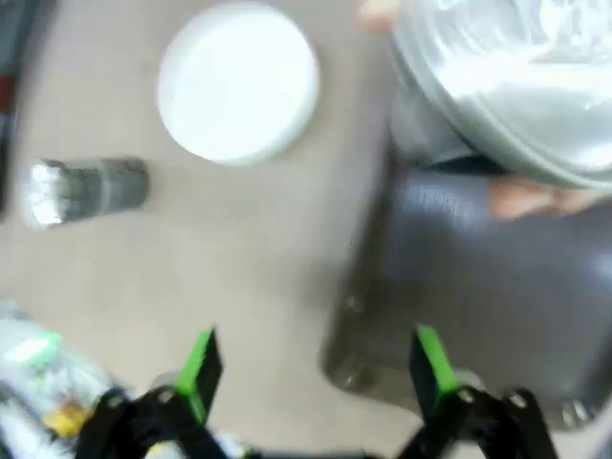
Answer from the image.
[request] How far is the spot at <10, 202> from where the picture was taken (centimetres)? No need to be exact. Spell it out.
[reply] Thirty-eight centimetres.
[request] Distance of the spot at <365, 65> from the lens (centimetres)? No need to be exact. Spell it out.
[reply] Twenty-four centimetres.
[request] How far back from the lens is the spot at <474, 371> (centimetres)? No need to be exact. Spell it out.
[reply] Twenty-six centimetres.
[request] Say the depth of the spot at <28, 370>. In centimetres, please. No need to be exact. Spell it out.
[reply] Fifty-four centimetres.
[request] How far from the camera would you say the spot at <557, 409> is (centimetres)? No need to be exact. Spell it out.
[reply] Twenty-four centimetres.
